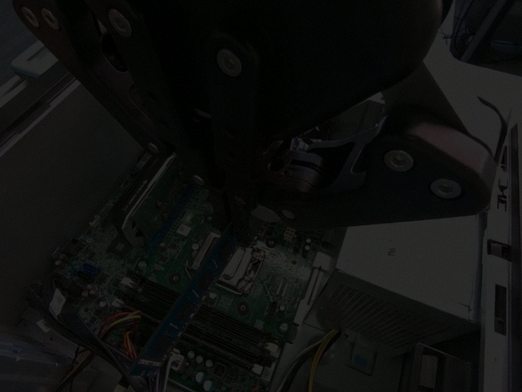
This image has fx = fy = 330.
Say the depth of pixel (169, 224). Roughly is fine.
35 centimeters
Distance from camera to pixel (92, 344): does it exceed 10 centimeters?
yes
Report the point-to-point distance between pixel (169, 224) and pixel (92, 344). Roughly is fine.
14 centimeters
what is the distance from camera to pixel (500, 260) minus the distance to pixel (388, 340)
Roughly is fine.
-8 centimeters
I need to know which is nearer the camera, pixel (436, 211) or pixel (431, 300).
pixel (436, 211)
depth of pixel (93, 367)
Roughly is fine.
28 centimeters
